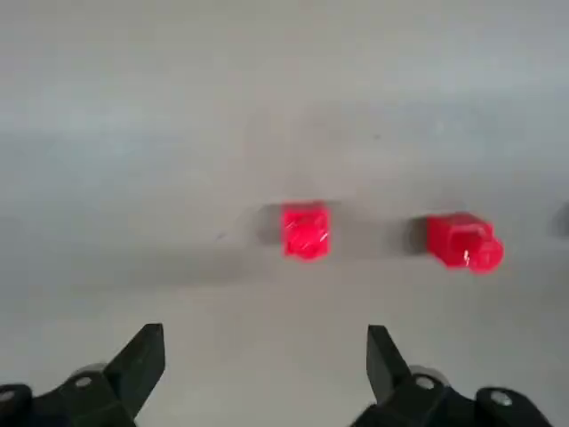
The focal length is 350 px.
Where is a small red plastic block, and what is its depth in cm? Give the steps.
Position in the image: (460, 239)
Edges: (427, 242), (501, 242)
Size in pixels = 501 − 427 = 74 px
Real size ≈ 5.7 cm
Distance = focal length × real size ÷ size in pixels = 350 × 5.7 ÷ 74 = 27.0 cm
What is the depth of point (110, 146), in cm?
27.1
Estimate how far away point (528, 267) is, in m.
0.297
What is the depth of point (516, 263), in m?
0.296
